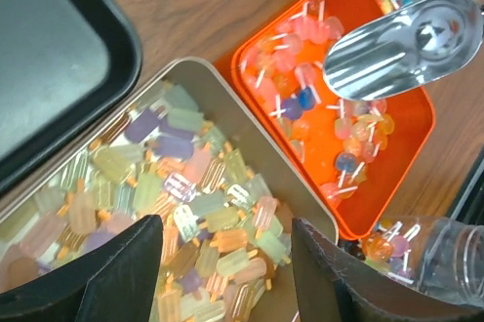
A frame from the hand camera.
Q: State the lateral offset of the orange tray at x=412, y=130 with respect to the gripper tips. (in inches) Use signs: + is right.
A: +7.3
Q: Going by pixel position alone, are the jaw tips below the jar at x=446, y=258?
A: no
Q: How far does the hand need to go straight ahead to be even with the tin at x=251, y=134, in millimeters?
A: 118
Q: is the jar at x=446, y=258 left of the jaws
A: no
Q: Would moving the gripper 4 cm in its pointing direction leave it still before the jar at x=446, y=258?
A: yes
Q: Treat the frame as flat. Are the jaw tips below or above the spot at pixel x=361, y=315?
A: above
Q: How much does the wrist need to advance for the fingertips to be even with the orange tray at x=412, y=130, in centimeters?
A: 21.4
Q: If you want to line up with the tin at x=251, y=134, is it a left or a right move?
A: right
